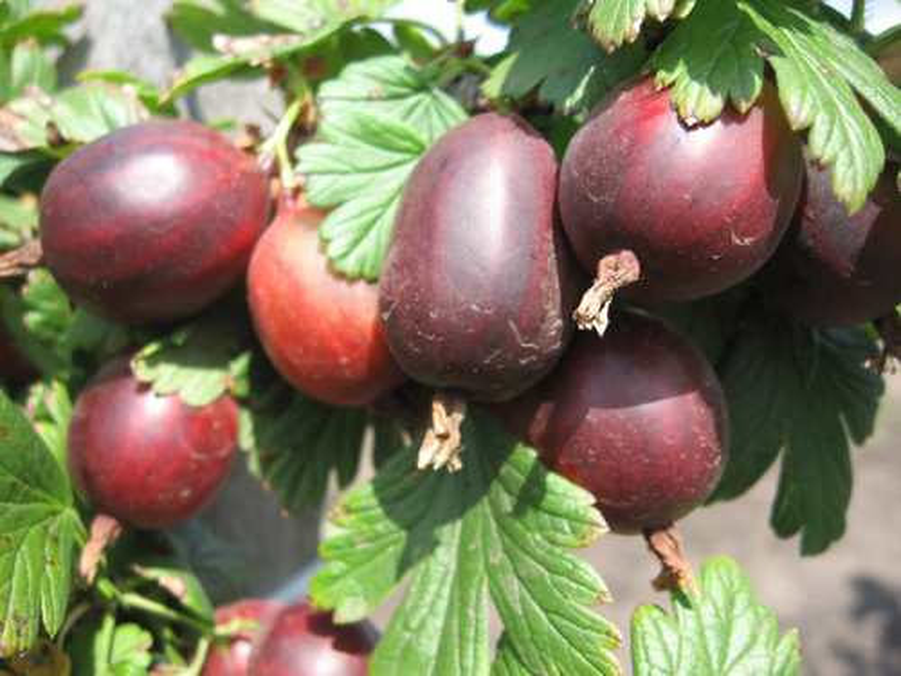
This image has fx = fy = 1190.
In reality, the dark purple gooseberry at <478, 262> is 1.7 cm wide.
The brown stem on fruit at <606, 289> is at a depth of 10.0 cm.
Based on the photo, the length of the dark purple gooseberry at <478, 262> is estimated at 2.5 cm.
